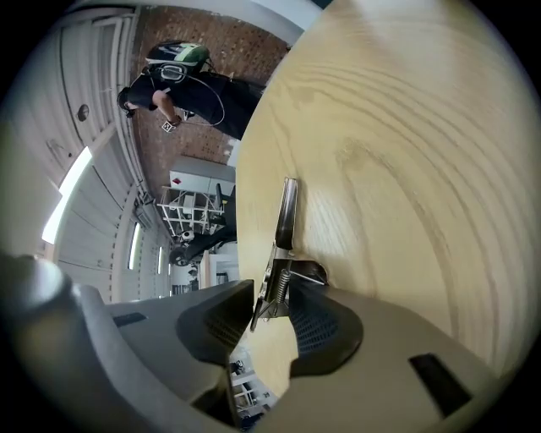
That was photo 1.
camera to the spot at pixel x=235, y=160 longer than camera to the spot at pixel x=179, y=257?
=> Yes
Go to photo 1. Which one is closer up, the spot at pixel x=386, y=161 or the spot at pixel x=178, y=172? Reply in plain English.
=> Looks like the spot at pixel x=386, y=161.
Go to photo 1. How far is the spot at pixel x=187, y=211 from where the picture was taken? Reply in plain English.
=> Close to 3.45 metres.
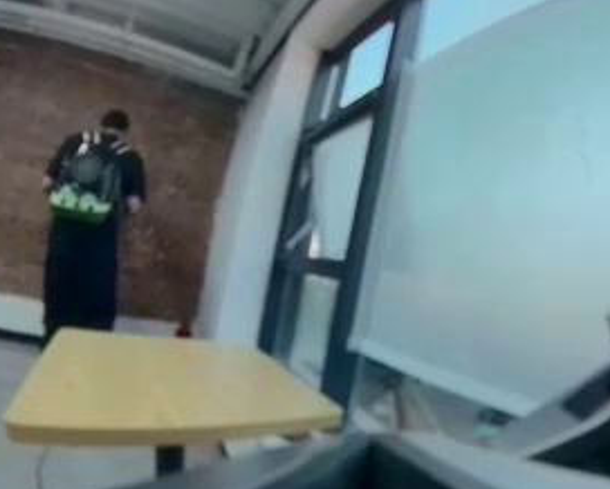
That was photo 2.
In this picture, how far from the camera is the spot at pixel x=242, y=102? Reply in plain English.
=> Estimated at 2.97 metres.
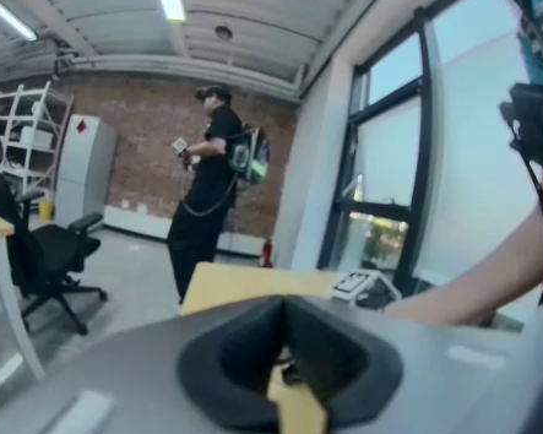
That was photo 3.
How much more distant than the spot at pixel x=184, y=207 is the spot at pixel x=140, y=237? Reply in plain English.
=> Just about 1.36 metres.
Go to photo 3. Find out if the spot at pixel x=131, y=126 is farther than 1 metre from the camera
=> Yes
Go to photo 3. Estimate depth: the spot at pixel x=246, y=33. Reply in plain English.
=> Close to 1.66 metres.
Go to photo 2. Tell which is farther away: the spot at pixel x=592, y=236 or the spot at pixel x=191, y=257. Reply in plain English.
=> The spot at pixel x=191, y=257, I'd say.
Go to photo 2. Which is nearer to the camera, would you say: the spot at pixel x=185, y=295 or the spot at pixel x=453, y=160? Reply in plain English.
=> The spot at pixel x=453, y=160 is closer to the camera.
